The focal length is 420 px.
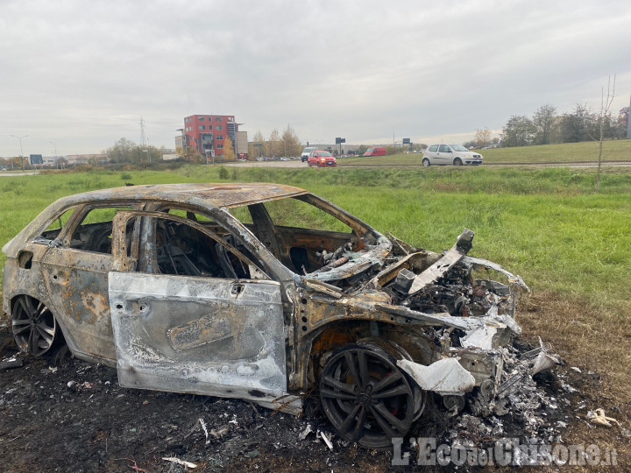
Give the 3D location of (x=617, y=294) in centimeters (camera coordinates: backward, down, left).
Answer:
(-554, 77, -398)

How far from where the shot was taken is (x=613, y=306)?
516 cm

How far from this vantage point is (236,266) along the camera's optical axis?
4664mm

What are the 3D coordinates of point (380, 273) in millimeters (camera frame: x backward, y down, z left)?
(-3295, 292, -512)

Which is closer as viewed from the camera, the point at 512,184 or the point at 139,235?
the point at 139,235

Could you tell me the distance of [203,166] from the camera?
42344mm

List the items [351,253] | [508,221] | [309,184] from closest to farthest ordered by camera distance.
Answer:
[351,253] → [508,221] → [309,184]

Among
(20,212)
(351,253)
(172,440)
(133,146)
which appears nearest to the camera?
(172,440)

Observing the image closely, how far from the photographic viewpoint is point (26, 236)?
12.8ft

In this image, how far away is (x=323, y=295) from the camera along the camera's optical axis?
2801 mm

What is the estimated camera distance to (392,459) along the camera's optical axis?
8.92ft

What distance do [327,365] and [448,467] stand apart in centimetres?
97

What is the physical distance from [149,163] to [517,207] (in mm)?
48964

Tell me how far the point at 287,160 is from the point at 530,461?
49.1 metres

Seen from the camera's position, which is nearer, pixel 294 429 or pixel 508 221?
pixel 294 429

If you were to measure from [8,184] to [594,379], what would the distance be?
32.2 meters

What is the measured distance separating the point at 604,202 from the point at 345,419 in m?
11.9

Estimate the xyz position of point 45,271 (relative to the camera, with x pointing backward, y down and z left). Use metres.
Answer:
(-3.66, 0.30, 2.36)

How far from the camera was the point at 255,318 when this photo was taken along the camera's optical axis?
285 centimetres

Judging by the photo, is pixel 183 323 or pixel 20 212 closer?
pixel 183 323

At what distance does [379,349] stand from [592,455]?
152cm

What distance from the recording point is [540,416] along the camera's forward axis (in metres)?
3.09

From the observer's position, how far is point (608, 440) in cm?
285
